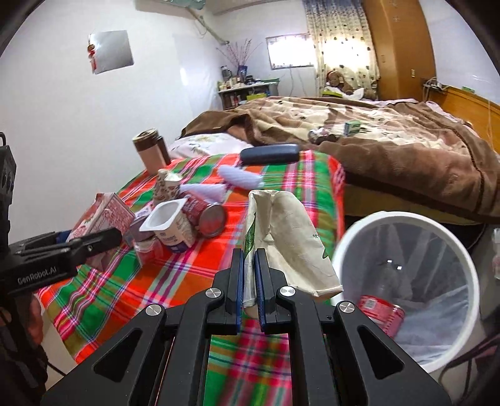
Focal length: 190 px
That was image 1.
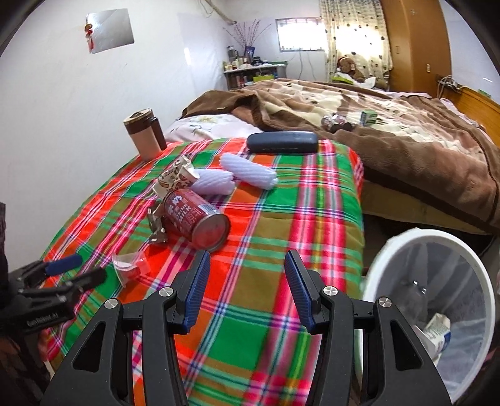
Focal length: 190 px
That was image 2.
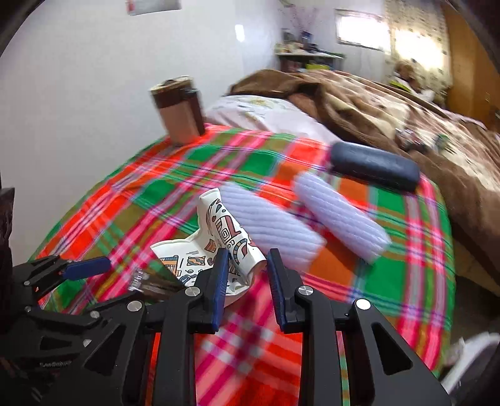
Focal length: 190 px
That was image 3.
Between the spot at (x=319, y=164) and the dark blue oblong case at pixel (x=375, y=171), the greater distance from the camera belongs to the spot at (x=319, y=164).
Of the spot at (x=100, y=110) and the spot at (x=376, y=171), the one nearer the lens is the spot at (x=376, y=171).
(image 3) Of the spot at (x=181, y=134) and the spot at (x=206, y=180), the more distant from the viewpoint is the spot at (x=181, y=134).
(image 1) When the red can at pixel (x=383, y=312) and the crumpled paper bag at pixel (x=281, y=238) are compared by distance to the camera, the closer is the crumpled paper bag.
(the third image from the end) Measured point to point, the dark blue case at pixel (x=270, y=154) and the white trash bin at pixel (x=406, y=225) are 12.8 in apart.
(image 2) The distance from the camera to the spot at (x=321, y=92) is 41.6 in.
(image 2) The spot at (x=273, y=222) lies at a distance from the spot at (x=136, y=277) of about 7.1 in.
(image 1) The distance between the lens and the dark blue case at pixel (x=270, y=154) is 17.0 in.
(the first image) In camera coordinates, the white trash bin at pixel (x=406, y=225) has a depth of 8.8 in.
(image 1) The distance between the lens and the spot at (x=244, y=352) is 5.5 in.
